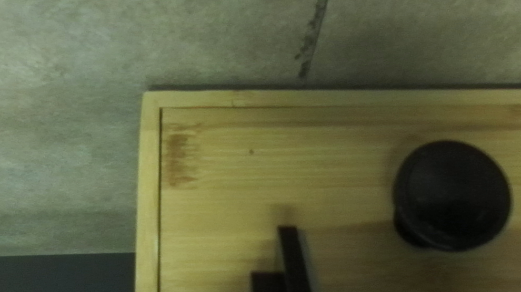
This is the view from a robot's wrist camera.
[request] how wide would u say the round black knob near (x=451, y=195) is
[reply] 0.031 m
